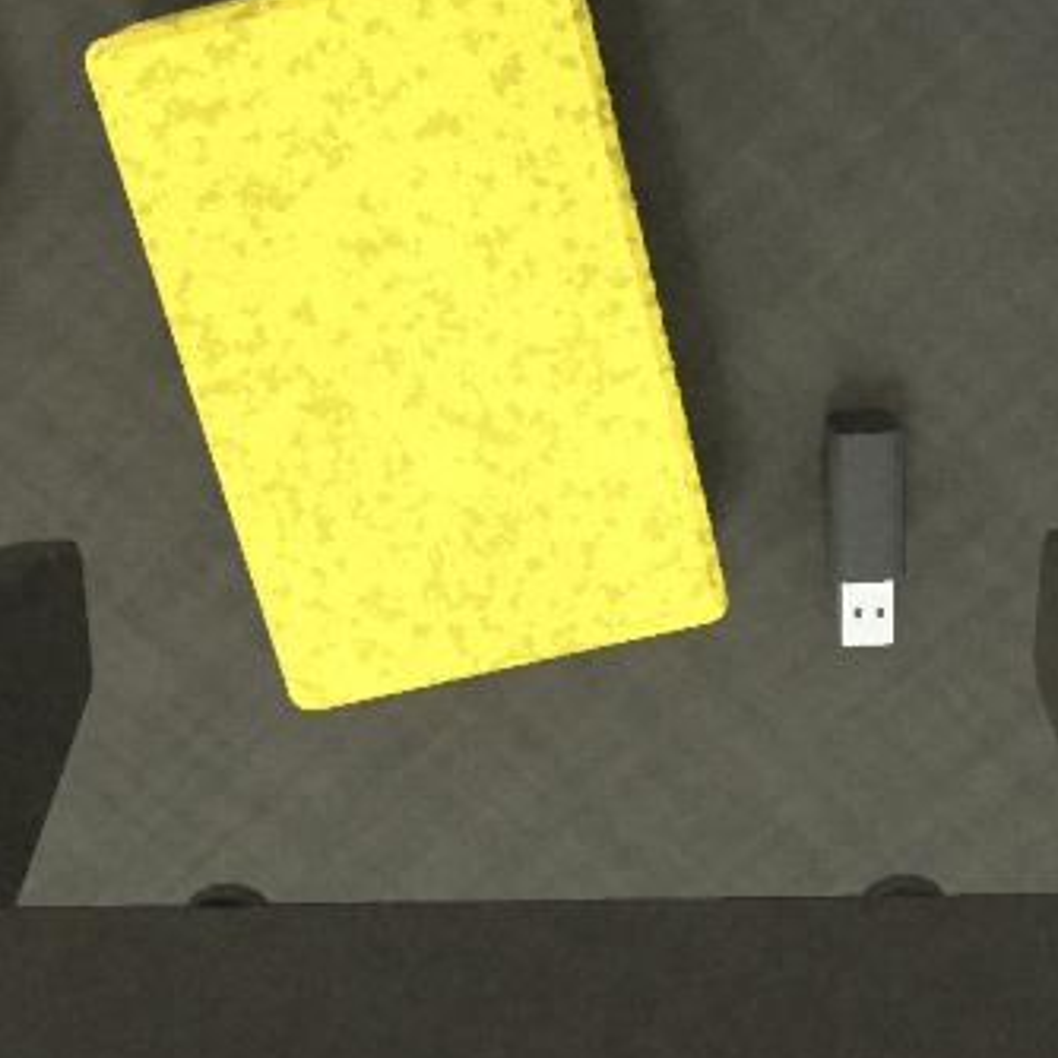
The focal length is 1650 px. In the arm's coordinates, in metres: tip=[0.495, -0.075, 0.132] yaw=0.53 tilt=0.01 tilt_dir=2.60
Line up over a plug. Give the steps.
Plug: at (863, 521)
Going straight down, the gripper lands at: (563, 308)
Offset right in the image ≈ 0.045 m
Offset up in the image ≈ -0.039 m
Image right, in the arm's axes = (cos(yaw), sin(yaw)) = (cos(0.53), sin(0.53)) = (0.863, 0.506)
Image up, in the arm's axes = (-sin(yaw), cos(yaw)) = (-0.506, 0.863)
Move = offset right · image right + offset up · image up = 0.045 · (0.863, 0.506) + (-0.039) · (-0.506, 0.863) = (0.059, -0.011) m
New position = tip + move = (0.495, -0.075) + (0.059, -0.011) = (0.554, -0.086) m
Length of the move = √(0.059² + (-0.011)²) = 0.060 m
Lined up before the move (within 0.02 m)? 0.060 ≥ 0.02, so no
